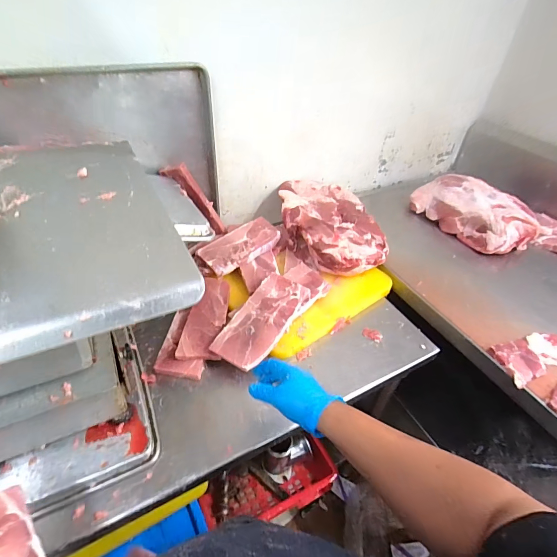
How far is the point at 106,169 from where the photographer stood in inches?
20.04

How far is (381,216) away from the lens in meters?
1.171

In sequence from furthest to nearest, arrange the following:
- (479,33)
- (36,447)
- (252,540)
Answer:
(479,33), (36,447), (252,540)

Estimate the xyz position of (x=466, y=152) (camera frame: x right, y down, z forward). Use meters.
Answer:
(0.692, -0.467, 1.289)

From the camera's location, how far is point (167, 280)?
33.9 cm

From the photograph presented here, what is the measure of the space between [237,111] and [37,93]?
40.6 centimetres

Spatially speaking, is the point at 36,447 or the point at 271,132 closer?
the point at 36,447

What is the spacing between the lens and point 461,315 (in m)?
0.796

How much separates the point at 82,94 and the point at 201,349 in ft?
1.803

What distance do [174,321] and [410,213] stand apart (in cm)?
81.9

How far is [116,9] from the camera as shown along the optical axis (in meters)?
0.646

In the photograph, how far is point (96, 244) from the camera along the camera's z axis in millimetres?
372

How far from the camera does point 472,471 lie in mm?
370

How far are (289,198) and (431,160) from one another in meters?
0.657

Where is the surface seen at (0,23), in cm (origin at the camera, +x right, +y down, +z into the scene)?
(-47.0, -43.1, 58.8)

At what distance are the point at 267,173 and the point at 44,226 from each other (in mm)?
692

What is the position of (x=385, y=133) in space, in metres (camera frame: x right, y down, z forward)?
(0.340, -0.463, 1.109)

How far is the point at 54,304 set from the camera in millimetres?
311

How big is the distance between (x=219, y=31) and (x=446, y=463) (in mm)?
840

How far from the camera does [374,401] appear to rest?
0.973 meters

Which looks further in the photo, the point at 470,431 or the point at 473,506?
the point at 470,431

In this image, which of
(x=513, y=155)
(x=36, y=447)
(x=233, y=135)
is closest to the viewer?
(x=36, y=447)
